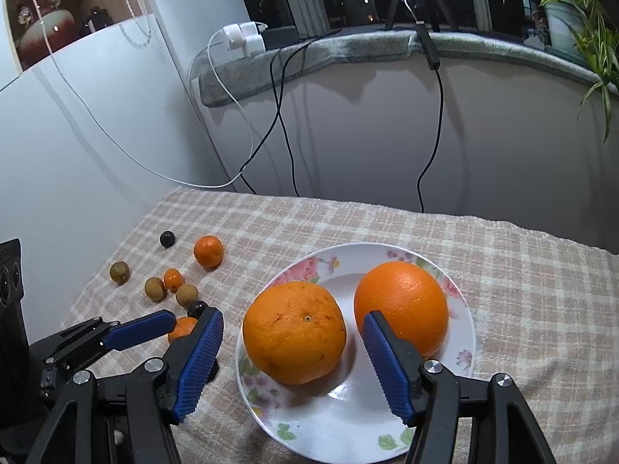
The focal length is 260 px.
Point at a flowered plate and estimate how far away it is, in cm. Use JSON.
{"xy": [337, 418], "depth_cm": 15.4}
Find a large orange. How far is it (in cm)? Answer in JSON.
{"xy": [294, 328], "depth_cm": 15.4}
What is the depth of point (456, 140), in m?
0.321
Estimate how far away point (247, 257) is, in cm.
30.7
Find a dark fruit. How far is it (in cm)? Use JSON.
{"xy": [166, 237], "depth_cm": 36.1}
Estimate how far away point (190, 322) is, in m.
0.226
